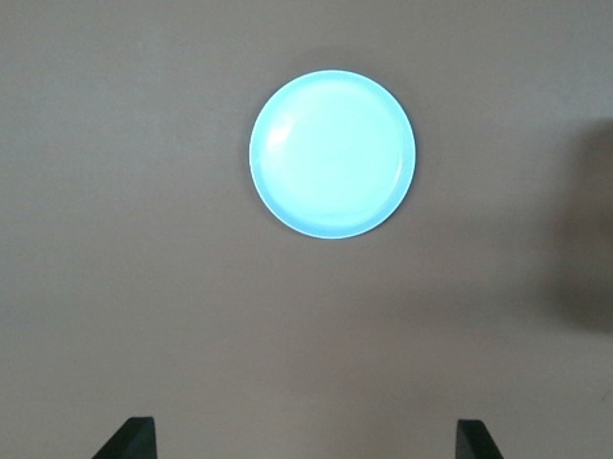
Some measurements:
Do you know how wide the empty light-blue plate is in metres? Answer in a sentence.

The real width of the empty light-blue plate is roughly 0.19 m.

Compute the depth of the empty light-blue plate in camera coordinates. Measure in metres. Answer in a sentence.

Along the camera's viewing axis, the empty light-blue plate is 0.58 m out.

